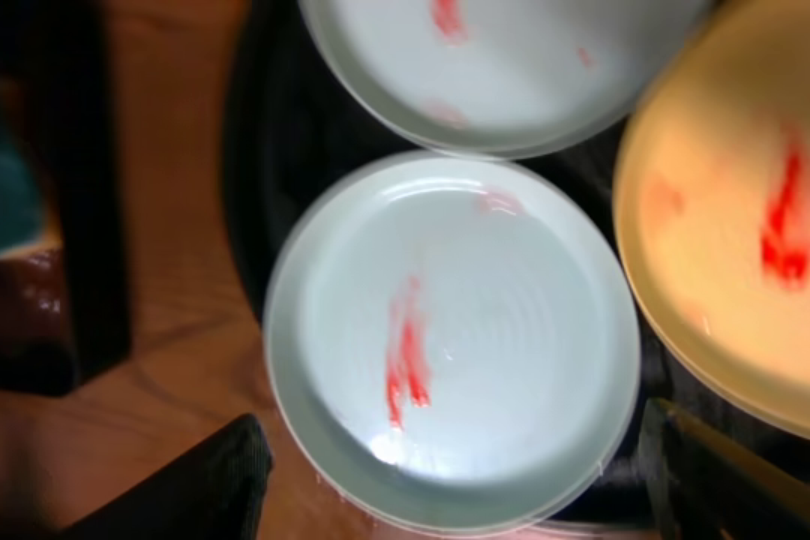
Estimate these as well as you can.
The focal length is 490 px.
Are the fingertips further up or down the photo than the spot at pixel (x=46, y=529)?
up
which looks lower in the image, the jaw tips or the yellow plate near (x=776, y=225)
the jaw tips
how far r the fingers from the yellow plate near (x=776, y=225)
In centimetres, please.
19.4cm
